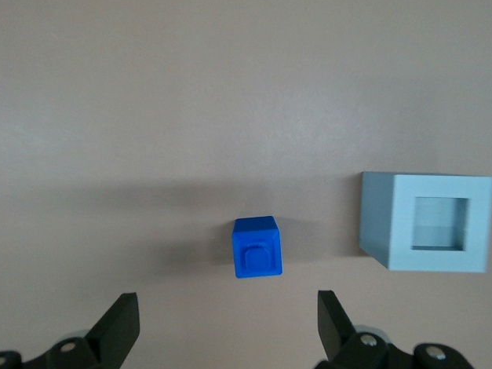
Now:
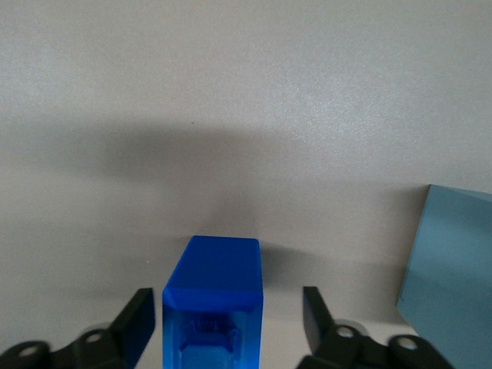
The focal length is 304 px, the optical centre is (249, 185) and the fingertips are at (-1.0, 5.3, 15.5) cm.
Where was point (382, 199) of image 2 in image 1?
[337, 183]
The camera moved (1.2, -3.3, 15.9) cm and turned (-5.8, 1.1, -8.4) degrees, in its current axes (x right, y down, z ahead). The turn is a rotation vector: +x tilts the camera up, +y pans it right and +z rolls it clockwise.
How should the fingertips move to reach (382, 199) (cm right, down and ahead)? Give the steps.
In image 1: (337, 183)
Lens distortion: small
With the camera's turn undone = (337, 183) rotated by (5.8, -1.1, 8.4) degrees = (333, 165)
Parallax in x = 333 − 382 = -49 px
Pixels from centre = 333 − 249 = 84 px
Depth = (focal length × move right − pixels from centre × move ahead) ÷ parallax = (304 × 1.2 − 84 × 15.9) ÷ (-49) = (364.8 − 1335.6) ÷ (-49) = -970.8 ÷ (-49) = 19.8 cm
Right of the camera = (x − centre x) × depth ÷ focal length = (382 − 249) × 19.8 ÷ 304 = 8.7 cm
Down from the camera = (y − centre y) × depth ÷ focal length = (199 − 185) × 19.8 ÷ 304 = 0.9 cm
Offset = (right, down, depth) − fingertips = (8.7, 0.9, 19.8) − (-1.0, 5.3, 15.5) = (9.7, -4.4, 4.3) cm
Would closing now pinch that exact spot? no
